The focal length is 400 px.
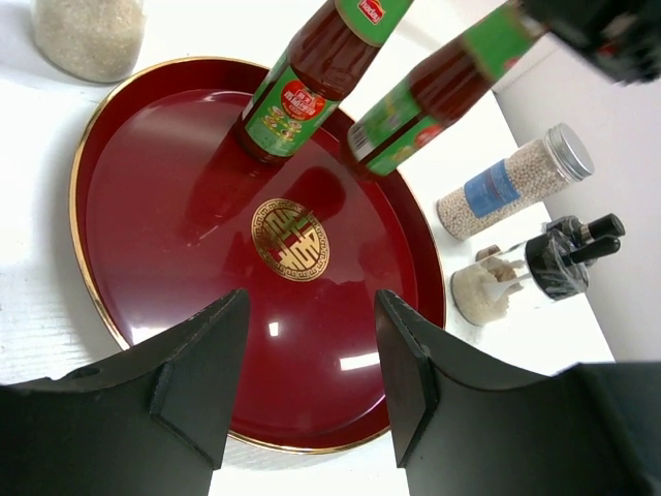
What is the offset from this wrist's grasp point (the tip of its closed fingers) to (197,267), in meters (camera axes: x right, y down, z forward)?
(-0.075, -0.008, 0.107)

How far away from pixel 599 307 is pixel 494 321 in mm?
369

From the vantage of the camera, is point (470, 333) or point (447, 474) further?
point (470, 333)

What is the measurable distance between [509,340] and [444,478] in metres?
0.43

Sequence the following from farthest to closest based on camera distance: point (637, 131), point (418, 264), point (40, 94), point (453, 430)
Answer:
point (637, 131) → point (418, 264) → point (40, 94) → point (453, 430)

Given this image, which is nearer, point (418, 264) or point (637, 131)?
point (418, 264)

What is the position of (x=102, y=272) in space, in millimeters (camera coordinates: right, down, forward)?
(-121, 10, 220)

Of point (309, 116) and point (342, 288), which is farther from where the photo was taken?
point (342, 288)

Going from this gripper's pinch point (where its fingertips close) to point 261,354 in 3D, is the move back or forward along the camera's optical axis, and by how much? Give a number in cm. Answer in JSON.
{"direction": "forward", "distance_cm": 10.9}

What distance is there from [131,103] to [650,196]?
751 millimetres

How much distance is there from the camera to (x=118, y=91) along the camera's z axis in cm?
24.5

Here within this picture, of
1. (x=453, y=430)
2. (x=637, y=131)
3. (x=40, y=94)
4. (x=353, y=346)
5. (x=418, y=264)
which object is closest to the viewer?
(x=453, y=430)

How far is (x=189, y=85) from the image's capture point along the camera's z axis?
304 mm

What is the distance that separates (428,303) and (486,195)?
142mm

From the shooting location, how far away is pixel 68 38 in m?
0.24

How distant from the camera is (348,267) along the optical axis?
0.34 metres

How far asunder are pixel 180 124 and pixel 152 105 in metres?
0.02

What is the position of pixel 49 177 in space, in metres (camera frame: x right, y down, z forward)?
(-0.155, -0.043, 0.226)

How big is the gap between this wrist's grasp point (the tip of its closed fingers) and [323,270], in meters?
0.17

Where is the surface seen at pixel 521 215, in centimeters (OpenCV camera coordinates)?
(30.7, -5.9, 62.0)

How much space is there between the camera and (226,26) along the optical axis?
0.38 m

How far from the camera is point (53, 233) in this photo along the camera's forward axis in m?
0.22

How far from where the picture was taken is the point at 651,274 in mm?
634

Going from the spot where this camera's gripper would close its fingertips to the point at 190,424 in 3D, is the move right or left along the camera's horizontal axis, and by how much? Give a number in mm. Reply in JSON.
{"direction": "left", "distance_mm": 25}

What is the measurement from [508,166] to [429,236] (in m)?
0.11

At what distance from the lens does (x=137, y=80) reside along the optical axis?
10.23 inches

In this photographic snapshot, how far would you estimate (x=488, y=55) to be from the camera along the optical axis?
0.25 meters
